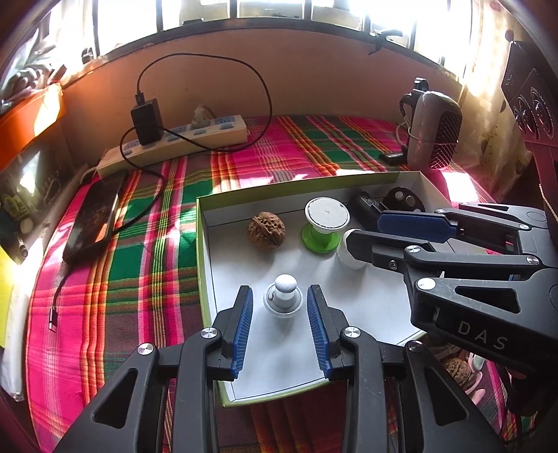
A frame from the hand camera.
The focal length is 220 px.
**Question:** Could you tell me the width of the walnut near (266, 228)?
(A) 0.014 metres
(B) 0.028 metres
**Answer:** (B)

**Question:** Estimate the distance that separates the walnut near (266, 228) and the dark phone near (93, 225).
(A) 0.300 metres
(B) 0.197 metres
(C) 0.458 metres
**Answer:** (B)

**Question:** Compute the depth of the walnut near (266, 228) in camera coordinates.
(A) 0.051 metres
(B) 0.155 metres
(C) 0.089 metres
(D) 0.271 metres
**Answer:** (B)

